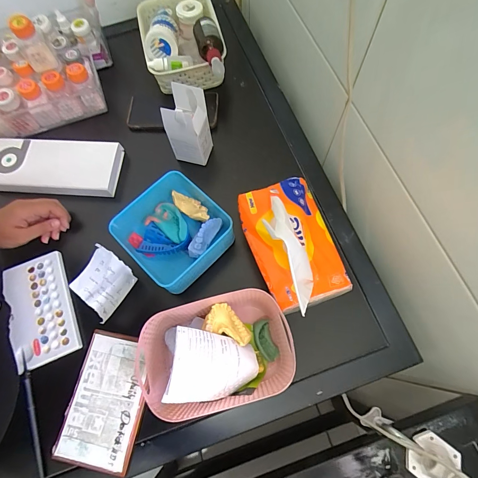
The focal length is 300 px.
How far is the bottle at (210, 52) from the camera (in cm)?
51.7
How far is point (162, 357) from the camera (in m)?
0.327
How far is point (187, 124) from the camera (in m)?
0.450
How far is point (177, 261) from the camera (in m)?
0.414
